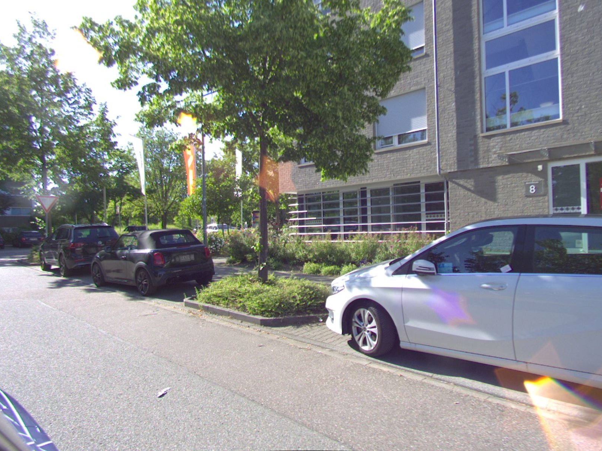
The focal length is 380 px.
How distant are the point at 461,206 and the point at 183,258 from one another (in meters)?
8.30

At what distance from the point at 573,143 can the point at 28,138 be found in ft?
60.7

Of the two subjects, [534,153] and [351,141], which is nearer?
[351,141]

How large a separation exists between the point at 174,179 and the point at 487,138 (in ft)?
140

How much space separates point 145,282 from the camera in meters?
8.31

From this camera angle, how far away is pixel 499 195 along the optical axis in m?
10.8

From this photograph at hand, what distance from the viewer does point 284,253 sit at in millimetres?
11949

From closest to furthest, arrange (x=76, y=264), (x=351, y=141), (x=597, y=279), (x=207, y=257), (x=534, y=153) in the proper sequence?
1. (x=597, y=279)
2. (x=351, y=141)
3. (x=207, y=257)
4. (x=534, y=153)
5. (x=76, y=264)

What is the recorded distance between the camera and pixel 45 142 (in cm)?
1555

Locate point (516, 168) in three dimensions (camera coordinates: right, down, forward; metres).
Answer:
(6.10, -1.57, 10.44)

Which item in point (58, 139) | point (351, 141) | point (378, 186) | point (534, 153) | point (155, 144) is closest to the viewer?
point (351, 141)

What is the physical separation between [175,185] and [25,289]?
4419 cm

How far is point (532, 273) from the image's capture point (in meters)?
3.26

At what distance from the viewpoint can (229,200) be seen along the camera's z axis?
21.1 metres

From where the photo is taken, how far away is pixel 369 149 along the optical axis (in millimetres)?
5742

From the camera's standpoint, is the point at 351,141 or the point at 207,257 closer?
the point at 351,141

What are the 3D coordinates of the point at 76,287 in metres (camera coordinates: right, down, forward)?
(-5.97, 1.60, 10.18)

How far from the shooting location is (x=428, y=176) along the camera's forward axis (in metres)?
12.8

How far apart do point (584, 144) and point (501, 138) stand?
78.5 inches

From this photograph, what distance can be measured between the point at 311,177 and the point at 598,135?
9598mm

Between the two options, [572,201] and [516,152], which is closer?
[572,201]

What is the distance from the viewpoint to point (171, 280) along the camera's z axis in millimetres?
8412

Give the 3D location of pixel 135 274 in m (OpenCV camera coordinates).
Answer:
(-3.74, 1.08, 8.61)
